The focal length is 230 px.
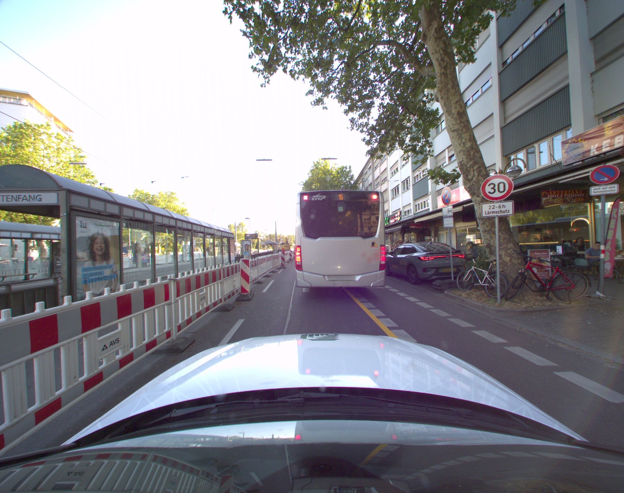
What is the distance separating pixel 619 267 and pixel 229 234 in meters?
17.4

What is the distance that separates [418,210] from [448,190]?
16000 mm

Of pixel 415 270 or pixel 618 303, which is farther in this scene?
pixel 415 270

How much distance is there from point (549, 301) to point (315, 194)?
19.8 feet

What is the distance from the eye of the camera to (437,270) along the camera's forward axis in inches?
326

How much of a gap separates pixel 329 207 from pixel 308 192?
2.30ft

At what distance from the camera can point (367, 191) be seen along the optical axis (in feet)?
21.3

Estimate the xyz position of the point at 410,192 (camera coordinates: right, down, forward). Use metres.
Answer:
(9.75, -5.41, 24.19)

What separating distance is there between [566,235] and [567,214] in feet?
5.46

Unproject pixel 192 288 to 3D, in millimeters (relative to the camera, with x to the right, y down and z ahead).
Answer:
(-2271, 782, 4294)

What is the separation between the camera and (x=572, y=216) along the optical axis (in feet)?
43.0

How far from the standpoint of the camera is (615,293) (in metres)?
5.72

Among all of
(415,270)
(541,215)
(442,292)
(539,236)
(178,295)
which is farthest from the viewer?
(539,236)

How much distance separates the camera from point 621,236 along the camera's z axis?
8054 mm

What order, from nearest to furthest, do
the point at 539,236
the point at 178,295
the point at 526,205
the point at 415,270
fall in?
the point at 178,295, the point at 415,270, the point at 526,205, the point at 539,236

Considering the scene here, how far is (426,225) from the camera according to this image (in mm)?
20817

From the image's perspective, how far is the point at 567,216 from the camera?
14471mm

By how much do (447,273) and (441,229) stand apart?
1220 cm

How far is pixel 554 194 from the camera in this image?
8.47 metres

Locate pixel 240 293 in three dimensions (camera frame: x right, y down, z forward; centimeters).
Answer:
(-249, 155, 763)

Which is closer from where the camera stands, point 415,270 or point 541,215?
point 415,270

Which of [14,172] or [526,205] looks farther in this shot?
[526,205]

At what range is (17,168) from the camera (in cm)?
452
